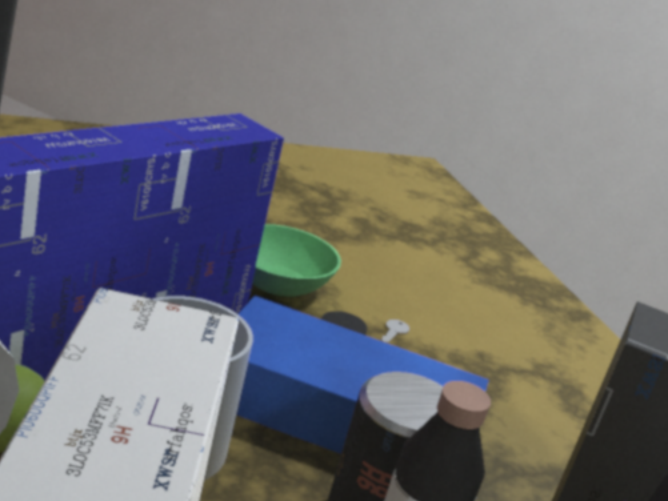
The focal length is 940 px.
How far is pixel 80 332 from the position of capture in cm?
33.1

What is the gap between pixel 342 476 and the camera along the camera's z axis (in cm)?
64.6

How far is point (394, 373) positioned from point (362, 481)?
7.8cm

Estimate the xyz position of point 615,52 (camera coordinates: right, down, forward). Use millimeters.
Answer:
(808, -570, 2655)

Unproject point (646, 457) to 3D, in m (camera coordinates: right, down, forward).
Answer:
(0.208, 0.138, 0.611)

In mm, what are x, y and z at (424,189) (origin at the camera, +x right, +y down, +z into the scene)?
(127, -85, 1310)

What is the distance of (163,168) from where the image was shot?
28.66 inches

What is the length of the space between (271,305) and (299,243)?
19.1 centimetres

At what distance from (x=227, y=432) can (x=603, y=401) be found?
0.266 m

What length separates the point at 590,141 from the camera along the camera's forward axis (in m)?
2.764

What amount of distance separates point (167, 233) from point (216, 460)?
19.0cm

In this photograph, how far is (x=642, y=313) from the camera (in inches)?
25.07

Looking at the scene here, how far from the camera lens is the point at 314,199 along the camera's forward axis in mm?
1187

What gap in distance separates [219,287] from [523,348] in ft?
1.079

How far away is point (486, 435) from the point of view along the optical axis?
810mm

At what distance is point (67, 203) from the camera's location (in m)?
0.675

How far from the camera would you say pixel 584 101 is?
2737mm
